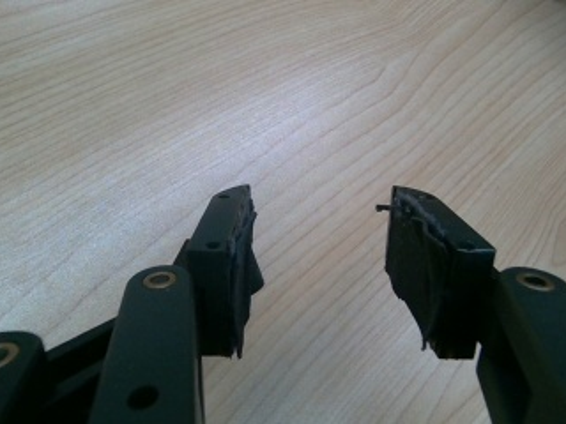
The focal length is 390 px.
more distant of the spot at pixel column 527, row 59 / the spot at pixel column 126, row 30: The spot at pixel column 527, row 59
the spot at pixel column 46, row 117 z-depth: 13.5 centimetres
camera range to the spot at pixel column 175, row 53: 15.8 centimetres
